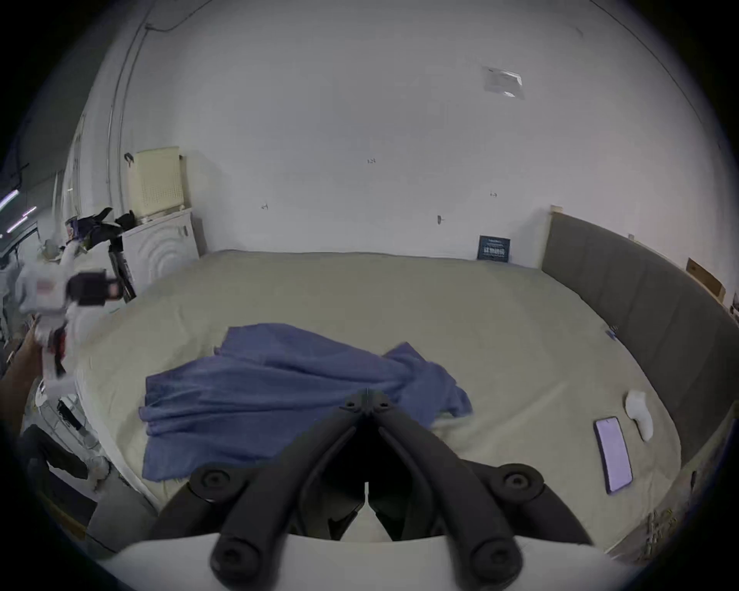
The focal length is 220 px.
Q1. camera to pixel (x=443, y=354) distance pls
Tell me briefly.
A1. 17.3 inches from the camera.

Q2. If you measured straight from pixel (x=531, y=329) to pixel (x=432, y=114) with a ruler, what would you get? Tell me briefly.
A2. 38.8 inches or so.

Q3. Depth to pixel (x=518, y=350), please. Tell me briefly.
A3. Looks like 16.6 inches.

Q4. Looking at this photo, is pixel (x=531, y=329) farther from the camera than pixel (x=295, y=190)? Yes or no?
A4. no

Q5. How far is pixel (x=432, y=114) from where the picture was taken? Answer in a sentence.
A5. I'd say 29.9 inches.

